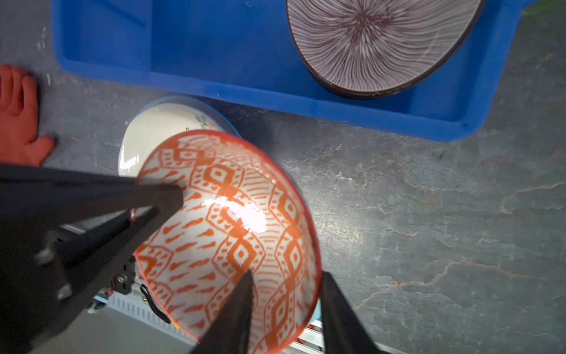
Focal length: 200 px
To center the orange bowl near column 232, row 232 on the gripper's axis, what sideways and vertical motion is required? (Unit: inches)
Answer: 1.6 left, then 0.9 down
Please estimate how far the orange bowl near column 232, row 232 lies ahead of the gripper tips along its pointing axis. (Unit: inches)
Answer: 2.2
